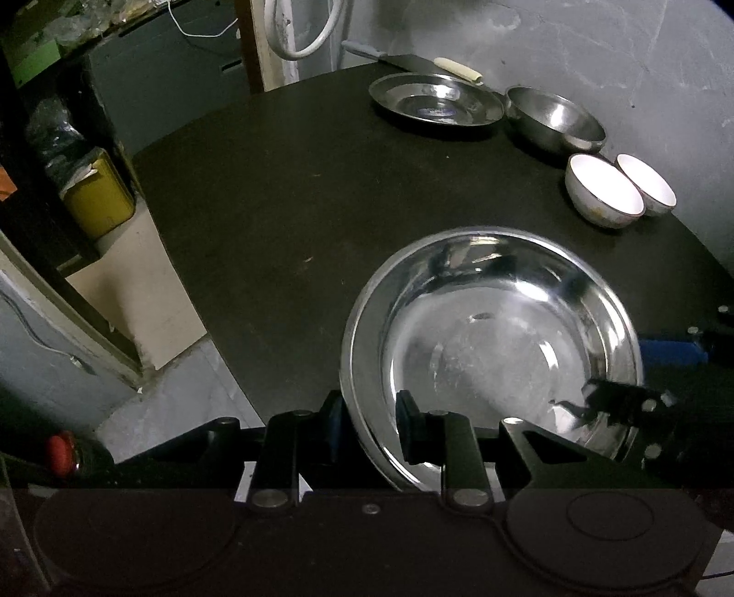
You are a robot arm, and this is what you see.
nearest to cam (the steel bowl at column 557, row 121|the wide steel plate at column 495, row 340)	The wide steel plate.
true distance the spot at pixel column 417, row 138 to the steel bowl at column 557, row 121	18.2cm.
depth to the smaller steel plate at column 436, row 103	36.1cm.
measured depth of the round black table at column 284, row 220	25.2cm.
